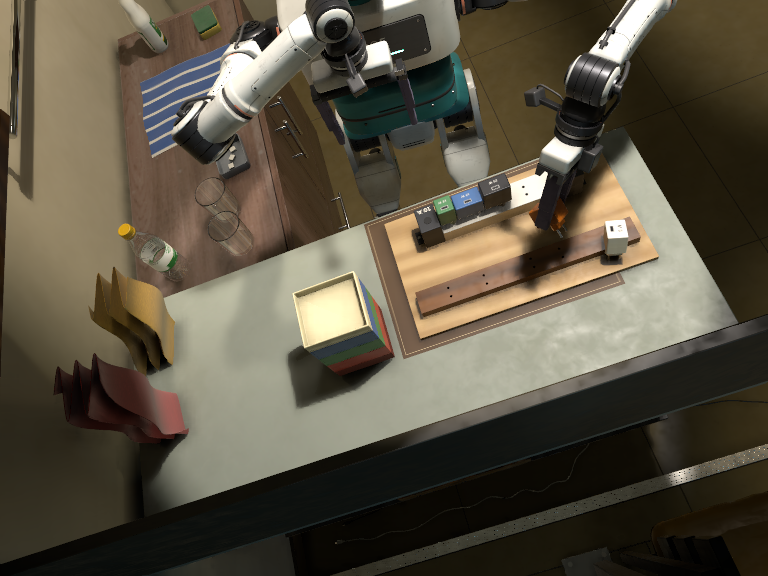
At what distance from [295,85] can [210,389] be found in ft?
6.105

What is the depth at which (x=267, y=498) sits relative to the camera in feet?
2.373

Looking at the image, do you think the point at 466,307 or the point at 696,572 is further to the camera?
the point at 466,307

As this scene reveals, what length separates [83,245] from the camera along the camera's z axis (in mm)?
1318

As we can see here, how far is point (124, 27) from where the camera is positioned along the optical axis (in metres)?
1.981

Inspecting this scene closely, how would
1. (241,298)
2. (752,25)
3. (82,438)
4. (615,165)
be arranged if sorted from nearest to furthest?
(82,438)
(615,165)
(241,298)
(752,25)

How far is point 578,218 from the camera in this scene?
3.818 feet

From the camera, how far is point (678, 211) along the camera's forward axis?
200.9 centimetres

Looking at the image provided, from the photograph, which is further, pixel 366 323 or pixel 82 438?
pixel 82 438

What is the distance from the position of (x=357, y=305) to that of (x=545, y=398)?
1.469ft

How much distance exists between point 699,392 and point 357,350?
56.7 centimetres

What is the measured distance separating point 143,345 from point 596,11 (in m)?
2.230

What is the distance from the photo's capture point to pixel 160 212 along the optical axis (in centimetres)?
152.9

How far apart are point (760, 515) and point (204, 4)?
1990 millimetres

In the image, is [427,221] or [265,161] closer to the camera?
[427,221]

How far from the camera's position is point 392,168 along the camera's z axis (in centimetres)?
162.2

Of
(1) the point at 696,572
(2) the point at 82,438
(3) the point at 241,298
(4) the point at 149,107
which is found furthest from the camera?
(4) the point at 149,107

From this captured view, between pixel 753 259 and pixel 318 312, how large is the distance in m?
1.576

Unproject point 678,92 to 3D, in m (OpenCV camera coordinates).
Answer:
(1.112, -0.738, 2.186)

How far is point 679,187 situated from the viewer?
2042 millimetres

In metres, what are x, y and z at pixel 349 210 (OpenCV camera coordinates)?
(-0.140, -0.315, 2.350)

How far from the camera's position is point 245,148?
1.541m

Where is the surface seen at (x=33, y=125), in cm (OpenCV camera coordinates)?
(-78.3, -36.3, 129.3)
